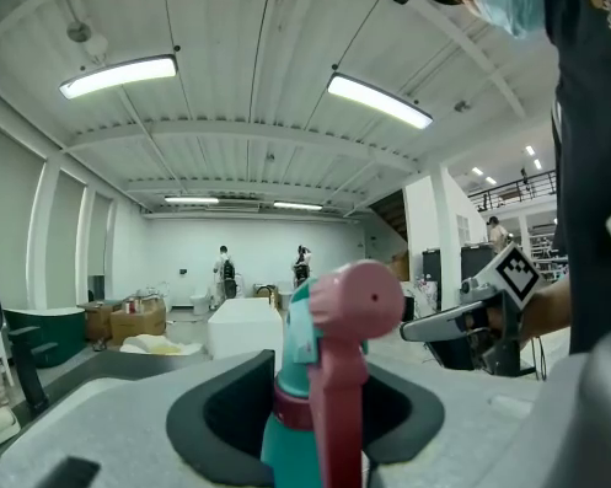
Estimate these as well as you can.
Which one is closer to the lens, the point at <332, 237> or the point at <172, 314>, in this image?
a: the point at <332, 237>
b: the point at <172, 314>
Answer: b
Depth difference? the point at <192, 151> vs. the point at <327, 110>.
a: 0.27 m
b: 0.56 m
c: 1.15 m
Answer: b
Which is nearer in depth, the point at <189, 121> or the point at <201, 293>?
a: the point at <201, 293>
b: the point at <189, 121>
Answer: b
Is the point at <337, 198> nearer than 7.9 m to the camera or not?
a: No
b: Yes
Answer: b
